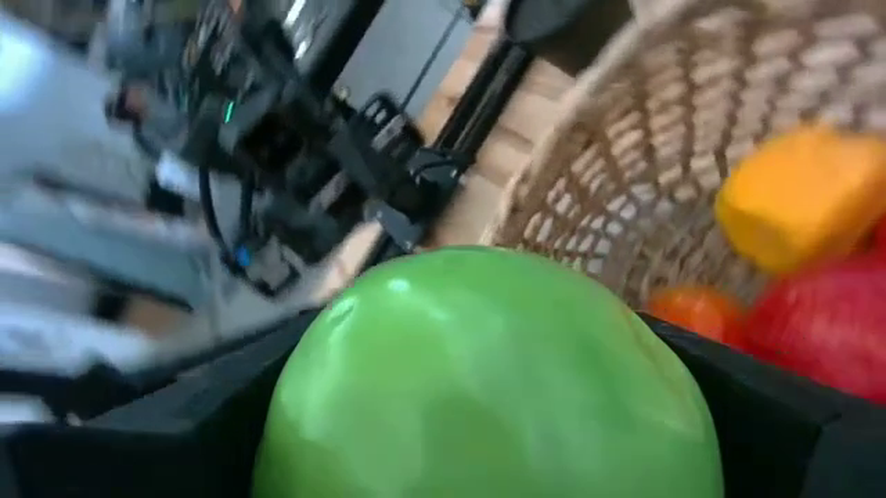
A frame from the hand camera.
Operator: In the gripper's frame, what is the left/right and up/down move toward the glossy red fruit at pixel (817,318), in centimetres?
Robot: right by 15.7; down by 4.2
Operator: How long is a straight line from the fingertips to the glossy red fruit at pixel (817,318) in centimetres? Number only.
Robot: 18.1
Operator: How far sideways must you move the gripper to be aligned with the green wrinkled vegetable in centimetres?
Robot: left by 0.5
